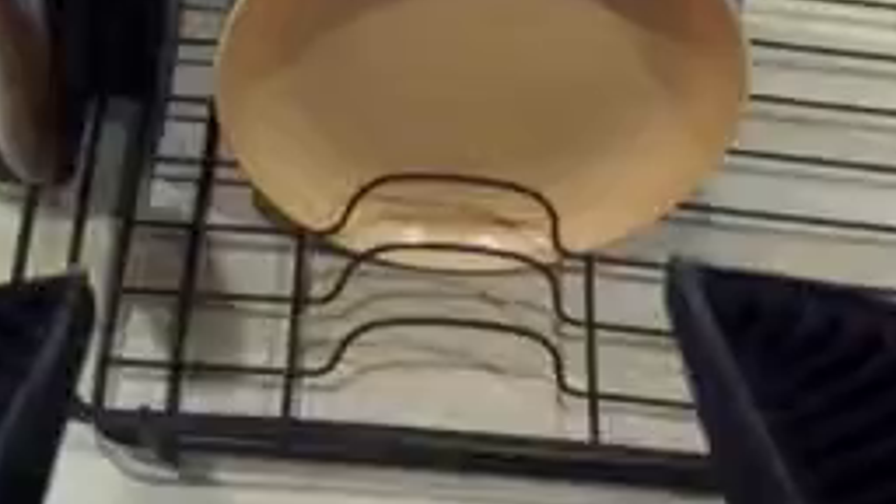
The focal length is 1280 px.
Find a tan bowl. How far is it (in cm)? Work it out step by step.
Pixel: (491, 33)
Edge pixels: (218, 73), (743, 73)
Apparent size = 743 − 218 = 525 px
Physical size ≈ 17.3 cm
Distance from the camera = focal length × physical size ÷ apparent size = 1280 × 17.3 ÷ 525 = 42.2 cm
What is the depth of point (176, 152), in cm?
51.2
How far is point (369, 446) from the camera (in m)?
0.445
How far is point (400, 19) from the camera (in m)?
0.424
